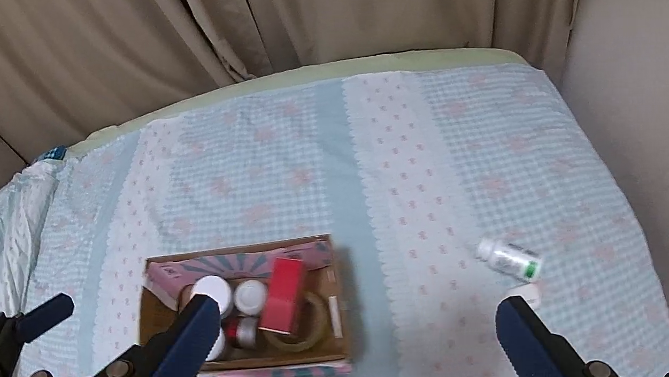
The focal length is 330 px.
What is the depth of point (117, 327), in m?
0.477
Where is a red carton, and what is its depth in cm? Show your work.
Location: (281, 309)
Endpoints: (267, 292), (301, 299)
Span in pixels = √((301 - 267)² + (299 - 292)²) = 35 px
True span ≈ 4.6 cm
Distance from the camera = focal length · true span / span in pixels = 330 · 4.6 / 35 = 43.4 cm
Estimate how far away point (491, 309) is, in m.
0.439
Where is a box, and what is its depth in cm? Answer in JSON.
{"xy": [154, 321], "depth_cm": 41.2}
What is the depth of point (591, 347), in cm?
36.8
